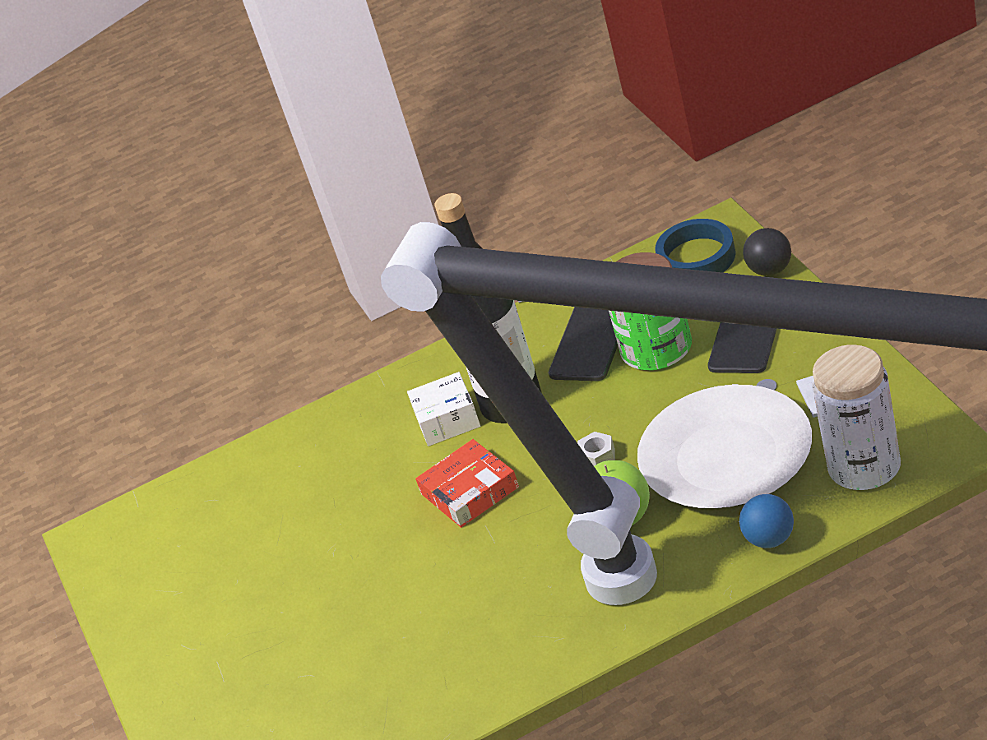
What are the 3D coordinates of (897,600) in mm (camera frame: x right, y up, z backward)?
(587, -335, -2991)

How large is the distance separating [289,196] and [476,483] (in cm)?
193.8

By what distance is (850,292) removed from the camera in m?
1.82

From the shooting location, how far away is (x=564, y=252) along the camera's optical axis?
379.7 centimetres

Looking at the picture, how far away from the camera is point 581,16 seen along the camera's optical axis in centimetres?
439.8

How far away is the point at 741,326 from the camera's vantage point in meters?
2.44

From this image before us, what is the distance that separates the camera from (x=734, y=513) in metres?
2.23

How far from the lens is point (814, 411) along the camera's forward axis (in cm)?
230.6

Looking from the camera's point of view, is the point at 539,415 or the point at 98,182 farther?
the point at 98,182

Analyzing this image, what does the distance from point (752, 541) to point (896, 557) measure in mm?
961

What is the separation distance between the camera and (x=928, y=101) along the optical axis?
387.8cm

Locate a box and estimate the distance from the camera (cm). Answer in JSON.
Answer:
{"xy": [467, 483], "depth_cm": 232.1}

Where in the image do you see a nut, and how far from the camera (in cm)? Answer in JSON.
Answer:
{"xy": [599, 445], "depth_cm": 234.4}

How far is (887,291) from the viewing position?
181.7 cm

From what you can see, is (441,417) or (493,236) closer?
(441,417)

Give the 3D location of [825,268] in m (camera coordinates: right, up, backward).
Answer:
(0.577, 0.177, -3.586)

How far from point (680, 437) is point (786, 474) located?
150 millimetres

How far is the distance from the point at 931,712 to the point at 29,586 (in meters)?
1.52

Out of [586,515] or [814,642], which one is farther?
[814,642]
